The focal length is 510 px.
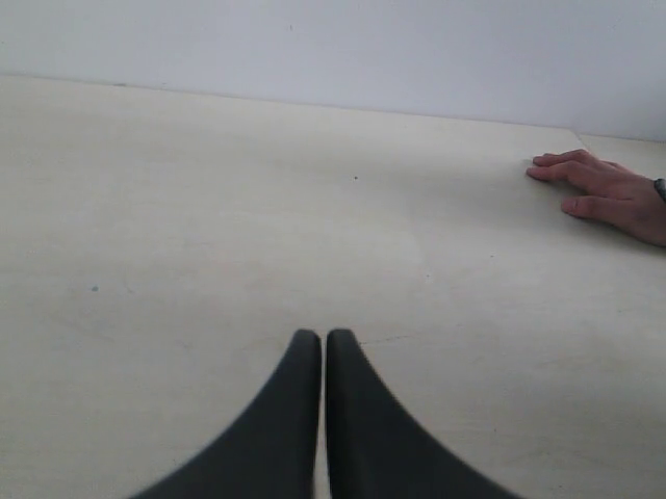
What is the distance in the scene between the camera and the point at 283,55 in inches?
23.85

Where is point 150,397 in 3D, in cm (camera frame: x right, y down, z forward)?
(-10.2, 9.6, 29.0)

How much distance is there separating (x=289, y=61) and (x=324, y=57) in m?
0.04

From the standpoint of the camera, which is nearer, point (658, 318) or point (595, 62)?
point (658, 318)

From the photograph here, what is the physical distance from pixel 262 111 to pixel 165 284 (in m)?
0.31

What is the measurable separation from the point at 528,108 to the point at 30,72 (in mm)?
610

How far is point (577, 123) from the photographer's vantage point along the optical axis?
2.211 feet

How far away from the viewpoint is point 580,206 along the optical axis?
0.50 metres

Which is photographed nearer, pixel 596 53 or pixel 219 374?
pixel 219 374

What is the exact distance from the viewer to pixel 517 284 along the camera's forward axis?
410 mm

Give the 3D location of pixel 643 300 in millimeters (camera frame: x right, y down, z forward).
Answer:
(250, 59, 415)

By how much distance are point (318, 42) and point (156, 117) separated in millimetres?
204

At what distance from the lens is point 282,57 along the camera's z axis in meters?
0.61

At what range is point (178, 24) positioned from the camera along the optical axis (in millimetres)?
582

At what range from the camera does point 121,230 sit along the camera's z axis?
1.329 ft

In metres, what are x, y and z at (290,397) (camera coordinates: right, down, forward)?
(-0.007, 0.028, 0.085)

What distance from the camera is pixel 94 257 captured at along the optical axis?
0.38 meters

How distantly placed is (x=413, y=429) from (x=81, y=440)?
0.817 ft

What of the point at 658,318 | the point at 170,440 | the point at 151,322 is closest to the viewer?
the point at 170,440

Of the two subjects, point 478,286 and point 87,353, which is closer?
point 87,353

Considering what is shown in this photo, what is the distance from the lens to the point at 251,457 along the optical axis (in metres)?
0.07

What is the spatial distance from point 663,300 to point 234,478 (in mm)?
454

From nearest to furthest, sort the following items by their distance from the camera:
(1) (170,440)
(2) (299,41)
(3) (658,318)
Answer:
1. (1) (170,440)
2. (3) (658,318)
3. (2) (299,41)
